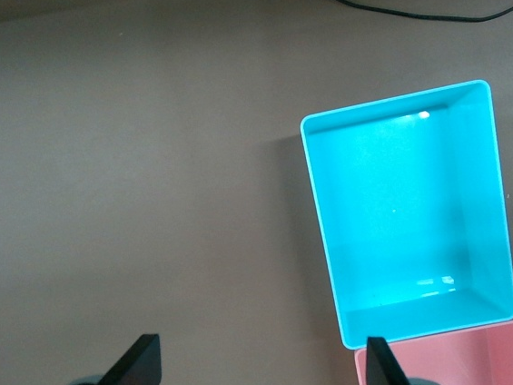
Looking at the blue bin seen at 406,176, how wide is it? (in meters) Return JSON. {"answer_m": 0.253}
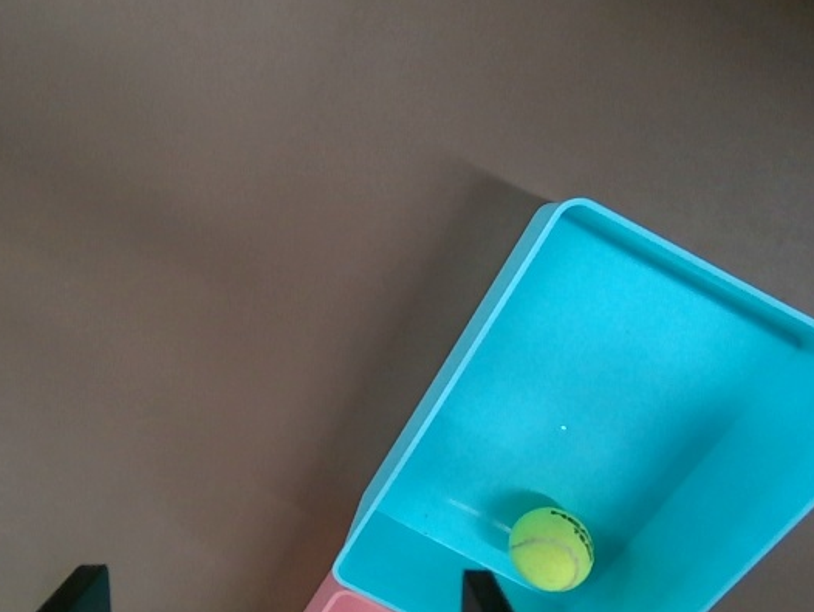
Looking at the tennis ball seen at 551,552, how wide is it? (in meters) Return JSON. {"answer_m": 0.064}
